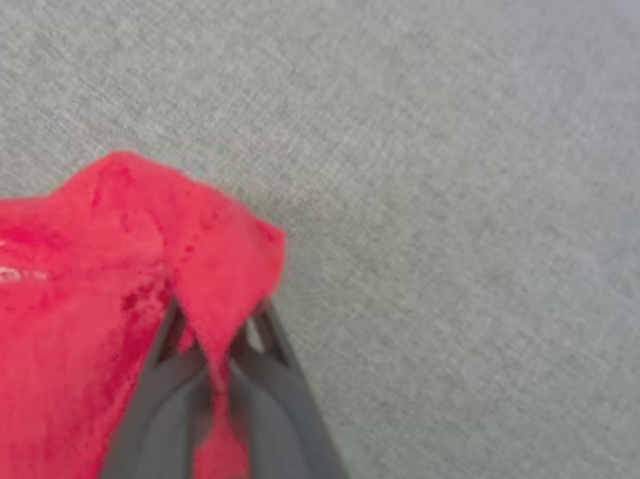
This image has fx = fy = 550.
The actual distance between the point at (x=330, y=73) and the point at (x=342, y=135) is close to 2.2 centimetres.
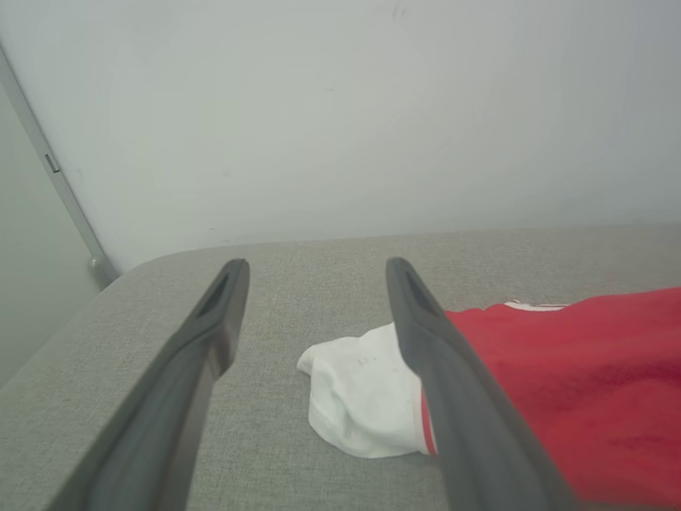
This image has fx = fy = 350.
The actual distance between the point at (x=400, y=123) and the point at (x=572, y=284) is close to 34.8 centimetres.
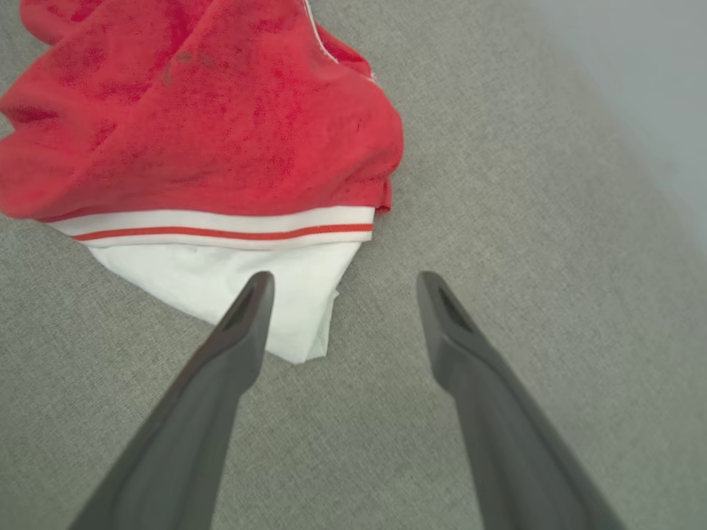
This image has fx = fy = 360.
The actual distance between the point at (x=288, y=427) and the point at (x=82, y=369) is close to 10.9 centimetres.
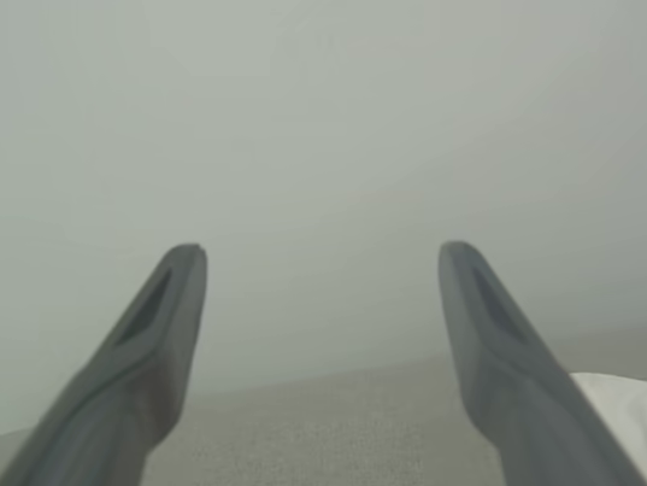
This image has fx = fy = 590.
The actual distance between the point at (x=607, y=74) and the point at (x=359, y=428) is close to 41.2 centimetres.
